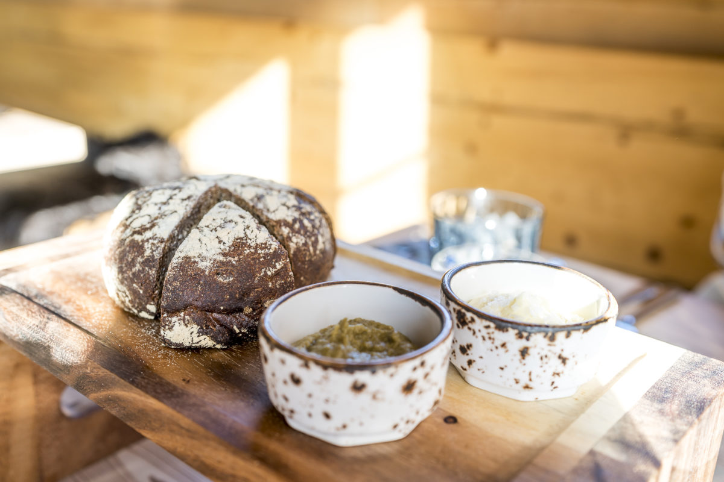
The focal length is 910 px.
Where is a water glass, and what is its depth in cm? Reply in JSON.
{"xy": [486, 222], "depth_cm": 69.0}
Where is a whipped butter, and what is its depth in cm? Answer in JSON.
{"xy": [522, 308], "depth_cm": 44.7}
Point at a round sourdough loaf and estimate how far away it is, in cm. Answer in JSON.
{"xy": [213, 255], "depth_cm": 49.6}
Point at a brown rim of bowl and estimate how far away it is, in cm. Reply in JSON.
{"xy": [357, 364], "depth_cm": 39.4}
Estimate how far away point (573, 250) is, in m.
1.010
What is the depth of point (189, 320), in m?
0.490
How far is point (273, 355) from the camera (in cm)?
40.8
